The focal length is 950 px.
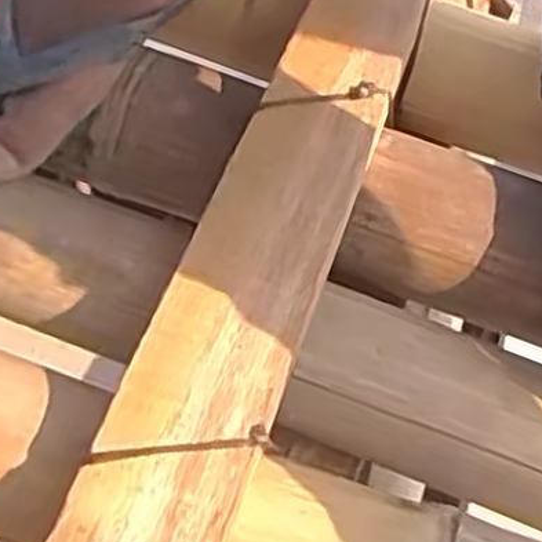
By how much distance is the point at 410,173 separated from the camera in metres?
0.47

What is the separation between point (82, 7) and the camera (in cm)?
46.1

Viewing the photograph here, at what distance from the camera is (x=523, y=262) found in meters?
0.45

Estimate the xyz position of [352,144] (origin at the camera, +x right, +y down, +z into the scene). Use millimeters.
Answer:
(37, -58, 433)

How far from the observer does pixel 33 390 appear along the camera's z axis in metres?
0.41

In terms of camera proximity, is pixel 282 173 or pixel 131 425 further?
pixel 282 173

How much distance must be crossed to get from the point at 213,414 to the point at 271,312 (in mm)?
48

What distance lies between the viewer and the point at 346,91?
444 millimetres

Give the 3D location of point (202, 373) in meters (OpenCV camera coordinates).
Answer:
(-0.026, 0.038, 0.375)

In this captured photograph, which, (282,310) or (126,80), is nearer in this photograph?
(282,310)

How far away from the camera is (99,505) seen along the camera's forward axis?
13.72 inches

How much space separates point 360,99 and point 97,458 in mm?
197

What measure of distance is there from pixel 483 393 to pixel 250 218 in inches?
5.03

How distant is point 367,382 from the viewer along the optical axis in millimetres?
423

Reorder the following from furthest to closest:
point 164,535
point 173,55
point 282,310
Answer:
1. point 173,55
2. point 282,310
3. point 164,535

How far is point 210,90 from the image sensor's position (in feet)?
1.60

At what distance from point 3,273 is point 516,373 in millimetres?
236

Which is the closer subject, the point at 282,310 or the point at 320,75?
the point at 282,310

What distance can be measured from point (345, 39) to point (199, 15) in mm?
102

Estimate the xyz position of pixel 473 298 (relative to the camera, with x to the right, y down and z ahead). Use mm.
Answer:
(97, 13, 455)

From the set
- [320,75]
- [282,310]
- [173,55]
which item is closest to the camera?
[282,310]

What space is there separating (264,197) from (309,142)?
0.04m

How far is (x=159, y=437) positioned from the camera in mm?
363
